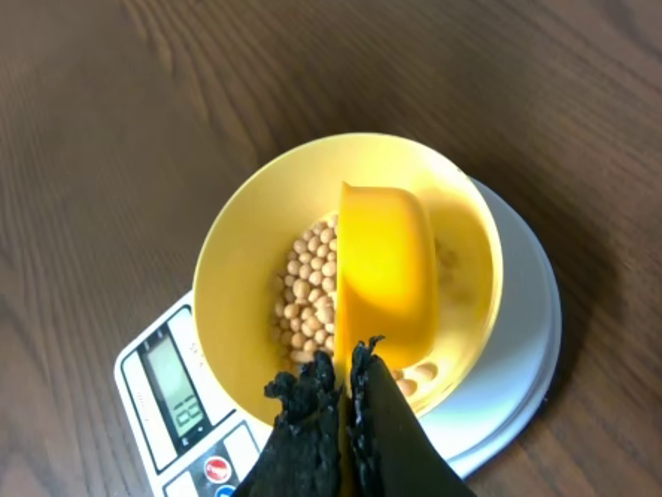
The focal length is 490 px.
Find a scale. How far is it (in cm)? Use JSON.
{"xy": [200, 442], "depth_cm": 23.4}
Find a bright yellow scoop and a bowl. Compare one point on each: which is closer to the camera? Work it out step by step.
Bright yellow scoop: at (385, 233), depth ~ 14.8 cm
Bowl: at (289, 196), depth ~ 22.2 cm
Comparison: 14.8 < 22.2
Answer: bright yellow scoop
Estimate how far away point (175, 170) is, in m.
0.347
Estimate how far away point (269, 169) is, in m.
0.209
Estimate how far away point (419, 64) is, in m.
0.317
